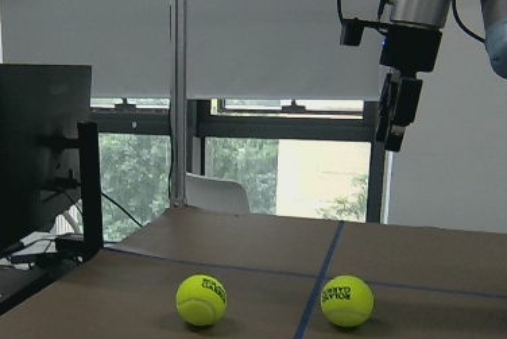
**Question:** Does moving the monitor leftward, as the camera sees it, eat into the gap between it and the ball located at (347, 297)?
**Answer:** No.

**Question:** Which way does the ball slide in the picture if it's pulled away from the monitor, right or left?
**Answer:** Right.

